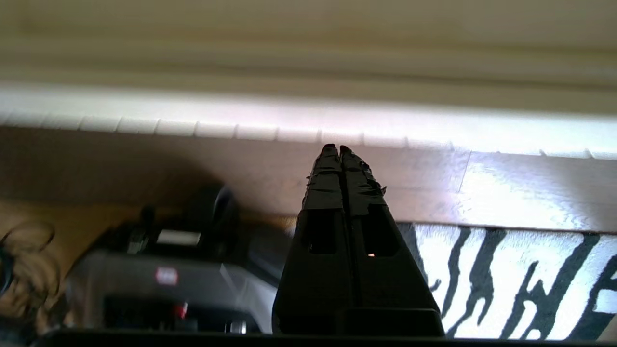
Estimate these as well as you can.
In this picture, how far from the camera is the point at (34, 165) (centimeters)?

69.6 centimeters

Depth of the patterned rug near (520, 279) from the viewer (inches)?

27.1 inches

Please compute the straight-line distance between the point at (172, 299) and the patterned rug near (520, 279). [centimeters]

72.2 centimeters

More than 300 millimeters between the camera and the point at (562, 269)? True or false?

True

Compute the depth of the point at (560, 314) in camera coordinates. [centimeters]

68.3 centimeters

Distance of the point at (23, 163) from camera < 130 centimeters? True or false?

True

